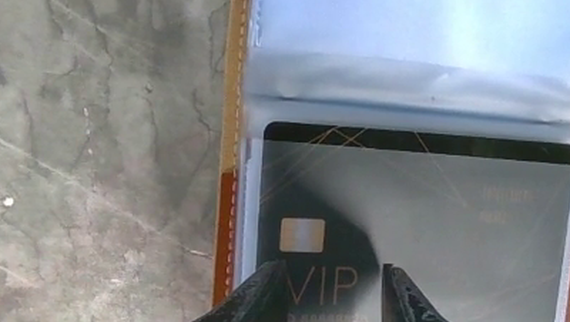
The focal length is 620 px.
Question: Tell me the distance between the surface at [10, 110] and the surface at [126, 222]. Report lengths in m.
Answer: around 0.038m

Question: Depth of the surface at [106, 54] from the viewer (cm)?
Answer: around 15.5cm

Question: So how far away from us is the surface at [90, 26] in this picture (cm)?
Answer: around 15.3cm

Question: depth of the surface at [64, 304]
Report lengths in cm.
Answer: around 16.8cm

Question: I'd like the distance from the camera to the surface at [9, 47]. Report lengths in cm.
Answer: around 15.2cm

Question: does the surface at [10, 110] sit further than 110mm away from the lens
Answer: yes

